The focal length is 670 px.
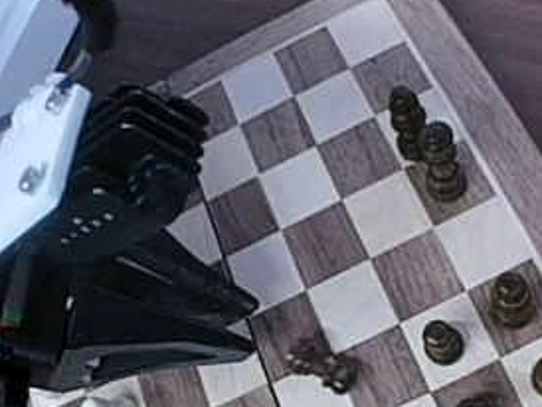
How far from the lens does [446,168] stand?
25.4cm

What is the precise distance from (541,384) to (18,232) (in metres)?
0.179

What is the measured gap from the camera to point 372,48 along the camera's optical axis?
12.43 inches

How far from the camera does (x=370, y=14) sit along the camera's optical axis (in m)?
0.324

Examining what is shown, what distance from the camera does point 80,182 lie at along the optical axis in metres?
0.154

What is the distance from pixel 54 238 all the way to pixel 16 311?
4.1cm

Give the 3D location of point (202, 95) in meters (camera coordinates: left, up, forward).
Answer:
(0.035, 0.055, 0.340)

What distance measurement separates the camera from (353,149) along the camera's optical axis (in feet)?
0.981

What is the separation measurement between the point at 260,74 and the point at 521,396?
0.644ft

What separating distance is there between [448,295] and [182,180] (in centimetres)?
14.3

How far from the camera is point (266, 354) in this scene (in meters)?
0.276

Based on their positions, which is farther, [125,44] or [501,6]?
[125,44]

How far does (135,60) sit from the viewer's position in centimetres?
40.4

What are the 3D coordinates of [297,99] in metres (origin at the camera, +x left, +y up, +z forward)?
(-0.013, 0.050, 0.319)

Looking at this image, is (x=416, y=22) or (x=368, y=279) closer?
(x=368, y=279)

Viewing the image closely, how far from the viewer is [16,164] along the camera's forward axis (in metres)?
0.168

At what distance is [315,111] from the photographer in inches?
12.33

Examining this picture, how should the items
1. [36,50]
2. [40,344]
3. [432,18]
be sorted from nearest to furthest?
[40,344]
[432,18]
[36,50]

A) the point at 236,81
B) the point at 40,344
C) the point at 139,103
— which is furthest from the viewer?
the point at 236,81

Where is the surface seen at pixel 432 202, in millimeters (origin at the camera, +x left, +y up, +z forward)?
(-67, 1, 276)

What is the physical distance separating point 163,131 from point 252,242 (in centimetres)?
14.7

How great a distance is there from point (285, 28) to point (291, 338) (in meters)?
0.160
